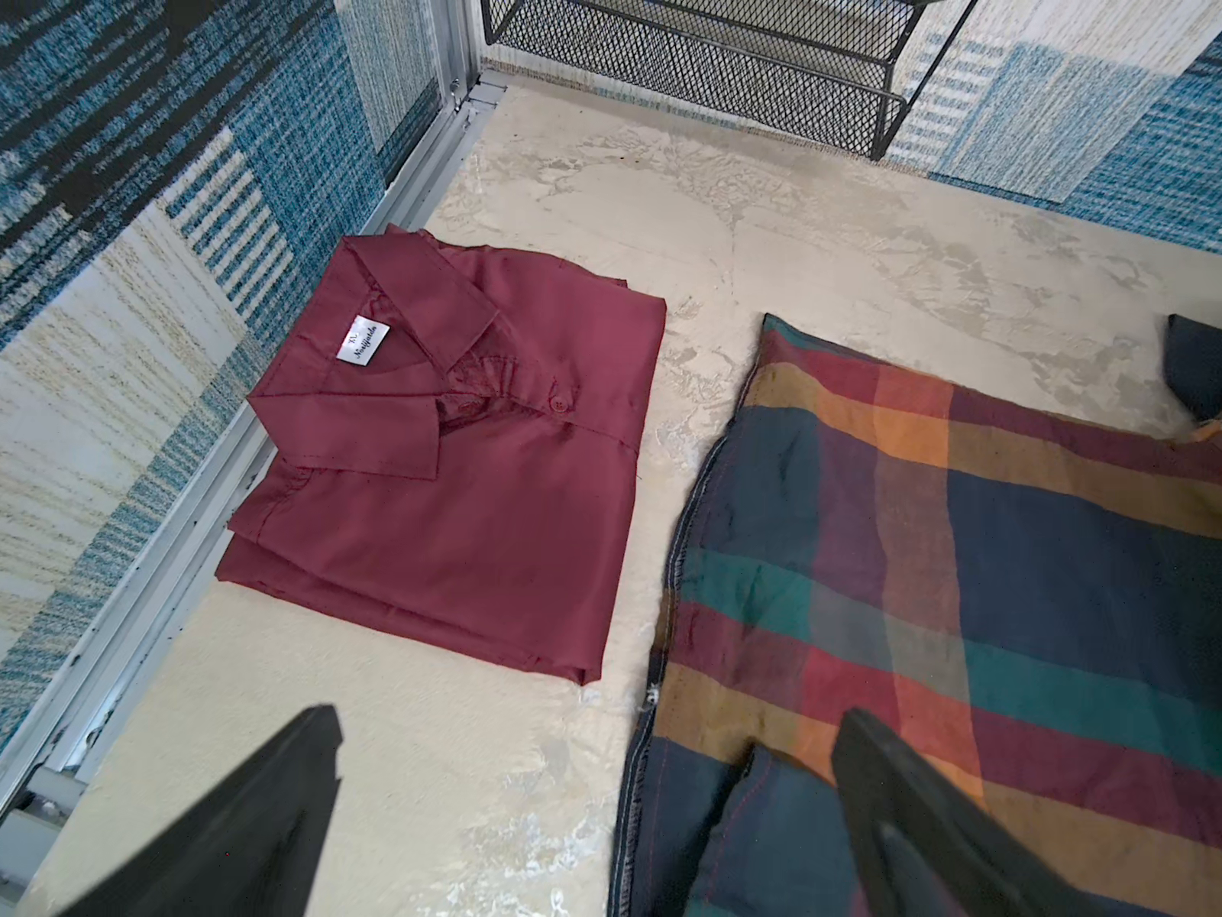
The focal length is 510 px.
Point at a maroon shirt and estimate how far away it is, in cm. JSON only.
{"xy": [433, 517], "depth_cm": 30.3}
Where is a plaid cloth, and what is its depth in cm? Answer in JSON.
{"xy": [1069, 594], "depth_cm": 32.2}
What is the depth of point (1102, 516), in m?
0.346
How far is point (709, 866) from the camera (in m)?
0.242
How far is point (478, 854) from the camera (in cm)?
25.3
